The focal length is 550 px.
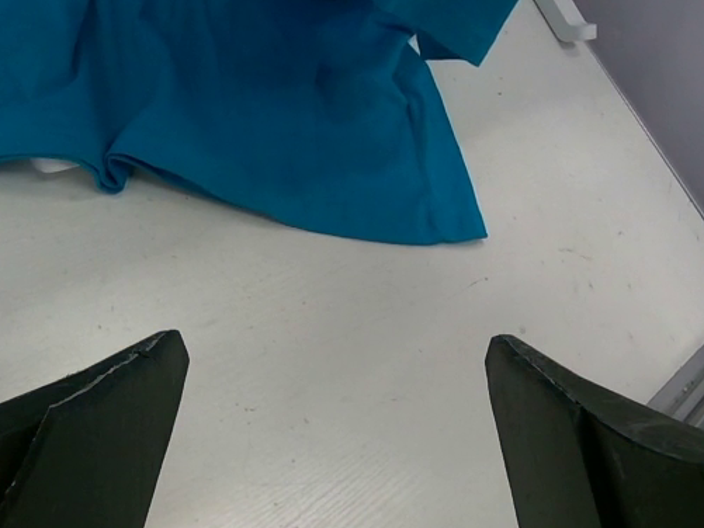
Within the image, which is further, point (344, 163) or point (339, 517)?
point (344, 163)

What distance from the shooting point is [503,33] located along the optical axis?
0.570m

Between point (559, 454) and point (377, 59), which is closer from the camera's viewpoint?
point (559, 454)

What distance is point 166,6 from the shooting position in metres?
0.380

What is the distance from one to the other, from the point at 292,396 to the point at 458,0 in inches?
9.66

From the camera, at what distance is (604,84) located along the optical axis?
0.624m

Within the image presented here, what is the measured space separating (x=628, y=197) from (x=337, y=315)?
1.207 ft

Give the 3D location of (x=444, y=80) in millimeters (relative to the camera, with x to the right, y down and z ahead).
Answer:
(83, -163, 497)

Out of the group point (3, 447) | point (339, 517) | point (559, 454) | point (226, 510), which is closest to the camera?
point (3, 447)

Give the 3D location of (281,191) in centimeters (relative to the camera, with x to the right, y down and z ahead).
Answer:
(-4.6, -4.7, 36.3)

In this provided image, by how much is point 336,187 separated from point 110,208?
0.147 meters

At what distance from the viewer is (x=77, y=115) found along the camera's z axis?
11.91 inches

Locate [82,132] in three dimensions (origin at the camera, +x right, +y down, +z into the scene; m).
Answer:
(-0.146, -0.071, 0.300)

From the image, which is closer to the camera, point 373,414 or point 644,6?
point 373,414

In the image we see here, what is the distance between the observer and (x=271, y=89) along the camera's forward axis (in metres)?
0.391

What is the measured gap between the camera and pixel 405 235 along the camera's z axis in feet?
1.320

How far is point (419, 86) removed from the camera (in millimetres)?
455

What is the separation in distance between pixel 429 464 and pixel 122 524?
25.9 centimetres

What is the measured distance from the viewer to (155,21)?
0.366 metres

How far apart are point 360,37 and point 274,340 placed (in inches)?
9.68

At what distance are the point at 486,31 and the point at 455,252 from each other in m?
0.157

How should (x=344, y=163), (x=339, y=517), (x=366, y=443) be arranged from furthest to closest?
(x=344, y=163), (x=366, y=443), (x=339, y=517)

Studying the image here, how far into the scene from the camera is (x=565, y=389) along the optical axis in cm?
10.0
